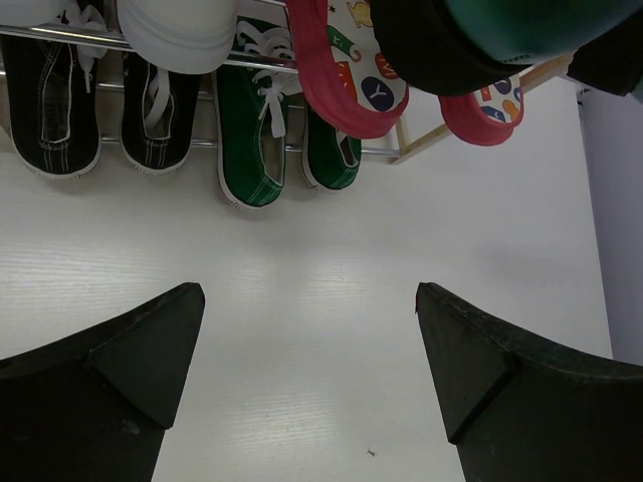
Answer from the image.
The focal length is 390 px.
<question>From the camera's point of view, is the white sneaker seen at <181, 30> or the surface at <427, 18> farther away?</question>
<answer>white sneaker seen at <181, 30></answer>
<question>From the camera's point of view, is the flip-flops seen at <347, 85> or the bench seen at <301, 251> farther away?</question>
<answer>bench</answer>
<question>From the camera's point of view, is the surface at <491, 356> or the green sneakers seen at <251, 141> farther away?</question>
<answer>green sneakers seen at <251, 141></answer>
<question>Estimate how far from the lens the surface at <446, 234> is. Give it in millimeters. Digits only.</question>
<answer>591</answer>
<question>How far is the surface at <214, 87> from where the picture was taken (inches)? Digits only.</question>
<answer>16.6</answer>
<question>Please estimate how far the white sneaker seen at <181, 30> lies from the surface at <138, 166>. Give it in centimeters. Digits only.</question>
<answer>18.0</answer>
